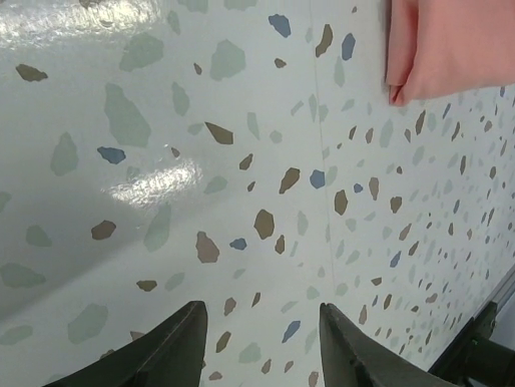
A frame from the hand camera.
Fingertips to the pink cloth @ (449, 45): how far? In centimeters, please. Round it. Answer in JSON.
Answer:
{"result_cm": 22}
